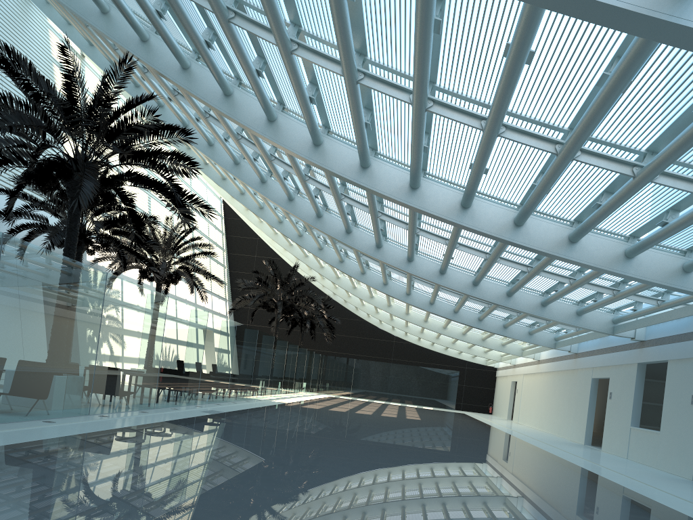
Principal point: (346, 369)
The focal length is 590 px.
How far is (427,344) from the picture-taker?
4043cm

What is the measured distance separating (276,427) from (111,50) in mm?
9985

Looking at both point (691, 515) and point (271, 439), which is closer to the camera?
point (691, 515)

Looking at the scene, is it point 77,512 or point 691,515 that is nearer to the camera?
point 77,512

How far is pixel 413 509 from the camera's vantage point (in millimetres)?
6234

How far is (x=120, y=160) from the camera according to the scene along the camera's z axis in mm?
11395

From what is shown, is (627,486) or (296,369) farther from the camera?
(296,369)

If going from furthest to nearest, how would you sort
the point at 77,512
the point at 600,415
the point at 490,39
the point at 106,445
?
the point at 600,415
the point at 106,445
the point at 490,39
the point at 77,512

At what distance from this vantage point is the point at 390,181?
10381 millimetres

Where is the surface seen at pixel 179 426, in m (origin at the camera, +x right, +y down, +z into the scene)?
(-3.20, 1.07, 11.26)

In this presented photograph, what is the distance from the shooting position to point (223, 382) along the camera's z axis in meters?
18.7

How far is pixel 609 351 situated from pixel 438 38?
46.9ft

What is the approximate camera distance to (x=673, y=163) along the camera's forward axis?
7.17 meters

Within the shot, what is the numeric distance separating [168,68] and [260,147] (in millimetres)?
2661

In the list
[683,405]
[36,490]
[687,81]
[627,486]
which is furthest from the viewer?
[687,81]

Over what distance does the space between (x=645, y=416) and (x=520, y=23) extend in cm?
1505

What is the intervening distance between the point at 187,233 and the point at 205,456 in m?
17.2

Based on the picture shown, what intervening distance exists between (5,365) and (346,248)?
1300 centimetres

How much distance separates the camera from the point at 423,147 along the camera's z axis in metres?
8.67

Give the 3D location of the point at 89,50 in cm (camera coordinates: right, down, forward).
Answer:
(-760, -945, 1747)

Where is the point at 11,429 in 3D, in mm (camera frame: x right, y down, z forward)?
(-4592, 820, 8096)

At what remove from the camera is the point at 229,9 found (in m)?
7.68

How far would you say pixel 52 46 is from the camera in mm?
21784
